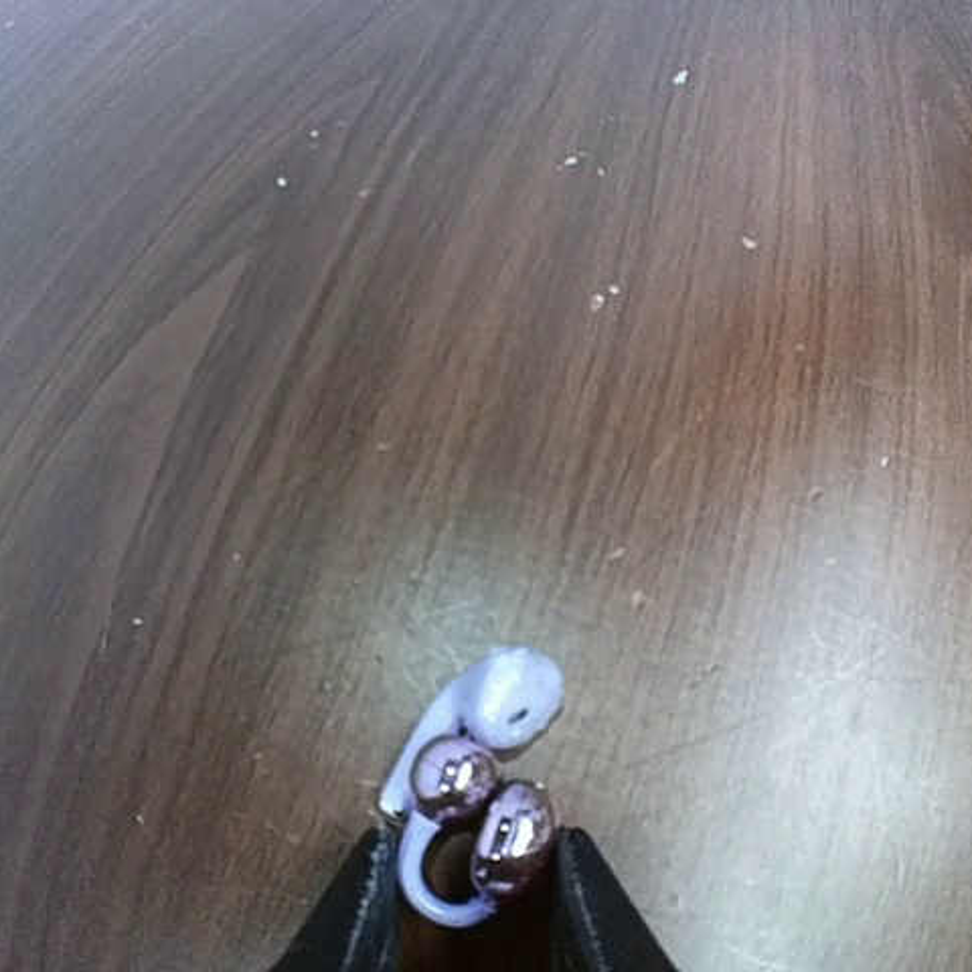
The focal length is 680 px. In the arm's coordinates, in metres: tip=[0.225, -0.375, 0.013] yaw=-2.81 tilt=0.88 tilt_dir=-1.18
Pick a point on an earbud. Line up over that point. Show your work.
Earbud: at (497, 713)
Spot straight below the gripper: (476, 859)
Gap right in the image ~ 0.003 m
Gap up in the image ~ 0.022 m
Image right, in the arm's axes = (cos(yaw), sin(yaw)) = (cos(-2.81), sin(-2.81)) = (-0.946, -0.326)
Image up, in the arm's axes = (-sin(yaw), cos(yaw)) = (0.326, -0.946)
Move = gap right * image right + gap up * image up = 0.003 * (-0.946, -0.326) + 0.022 * (0.326, -0.946) = (0.004, -0.022) m
Target = tip + move = (0.225, -0.375) + (0.004, -0.022) = (0.229, -0.397) m
Distance to move = sqrt(0.004**2 + (-0.022)**2) = 0.022 m
Lined up already (within 0.02 m)? 0.022 >= 0.02, so no
